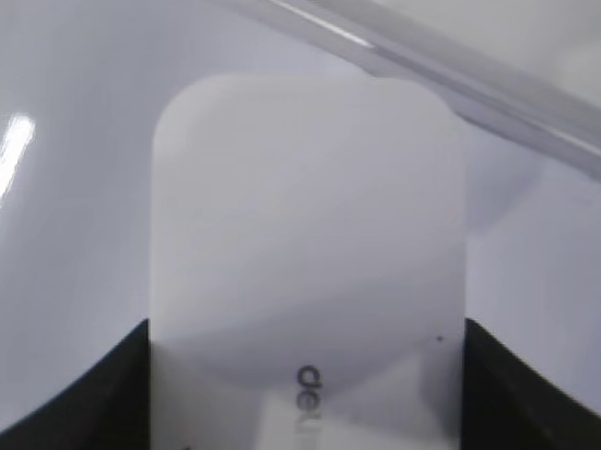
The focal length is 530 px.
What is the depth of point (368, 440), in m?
0.109
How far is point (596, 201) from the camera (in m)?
0.243
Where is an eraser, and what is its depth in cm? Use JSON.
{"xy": [308, 272], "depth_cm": 10.5}
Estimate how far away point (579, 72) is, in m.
0.241
